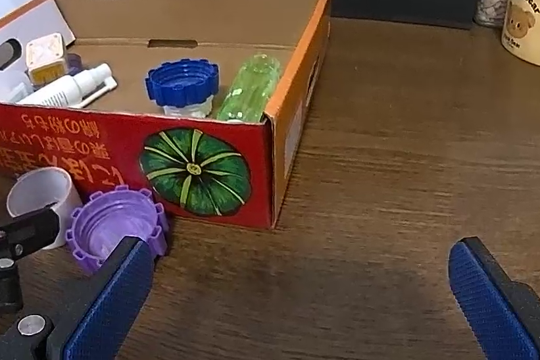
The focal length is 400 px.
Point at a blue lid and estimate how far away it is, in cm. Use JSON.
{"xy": [181, 80], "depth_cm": 27.8}
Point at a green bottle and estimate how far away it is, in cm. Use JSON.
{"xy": [252, 87], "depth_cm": 27.0}
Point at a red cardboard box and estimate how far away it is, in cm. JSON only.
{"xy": [203, 171], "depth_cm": 18.5}
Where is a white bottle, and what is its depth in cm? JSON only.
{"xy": [65, 92], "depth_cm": 28.6}
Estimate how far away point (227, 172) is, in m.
0.183
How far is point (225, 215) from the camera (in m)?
0.204
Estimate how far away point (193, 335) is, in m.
0.156
